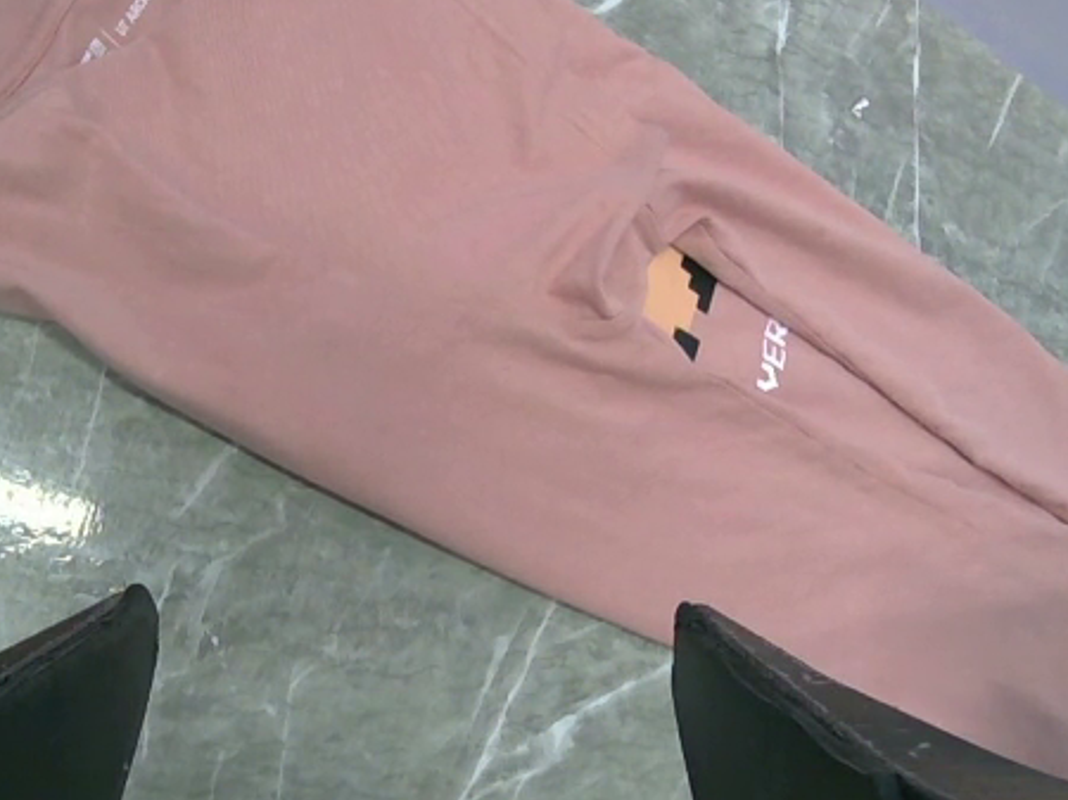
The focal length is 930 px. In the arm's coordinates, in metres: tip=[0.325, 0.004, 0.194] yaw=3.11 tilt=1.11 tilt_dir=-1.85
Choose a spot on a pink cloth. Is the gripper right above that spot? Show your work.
Pink cloth: pixel (347, 188)
Spot straight below the gripper: (190, 641)
Gap right in the image ~ 0.044 m
Gap up in the image ~ 0.166 m
Image right, in the arm's axes = (cos(yaw), sin(yaw)) = (cos(3.11), sin(3.11)) = (-1.000, 0.032)
Image up, in the arm's axes = (-sin(yaw), cos(yaw)) = (-0.032, -1.000)
Move = gap right * image right + gap up * image up = 0.044 * (-1.000, 0.032) + 0.166 * (-0.032, -1.000) = (-0.049, -0.165) m
Goal = tip + move = (0.325, 0.004) + (-0.049, -0.165) = (0.276, -0.161) m
Length of the move = sqrt((-0.049)**2 + (-0.165)**2) = 0.172 m
Lined up (within 0.02 m)? 0.172 >= 0.02, so no
